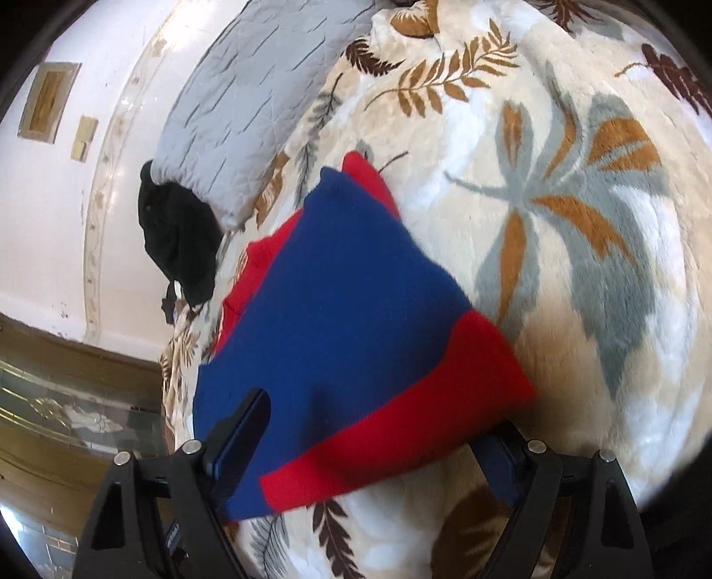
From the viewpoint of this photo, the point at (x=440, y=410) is 10.1 cm away.
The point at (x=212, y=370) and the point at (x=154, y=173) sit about 51.7 cm from each other.
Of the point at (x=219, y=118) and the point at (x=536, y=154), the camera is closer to the point at (x=536, y=154).
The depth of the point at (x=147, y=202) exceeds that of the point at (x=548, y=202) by 53.4 cm.
